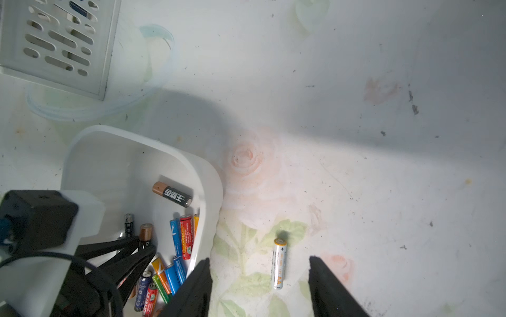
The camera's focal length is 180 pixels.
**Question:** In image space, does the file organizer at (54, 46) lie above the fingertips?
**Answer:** Yes.

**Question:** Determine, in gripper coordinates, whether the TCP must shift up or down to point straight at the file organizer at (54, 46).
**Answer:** Up.

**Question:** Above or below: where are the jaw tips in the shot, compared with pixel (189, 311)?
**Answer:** Above.

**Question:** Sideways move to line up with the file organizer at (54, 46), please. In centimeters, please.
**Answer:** Left by 22 cm.

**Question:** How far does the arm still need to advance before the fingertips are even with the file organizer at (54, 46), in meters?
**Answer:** Approx. 0.16 m.

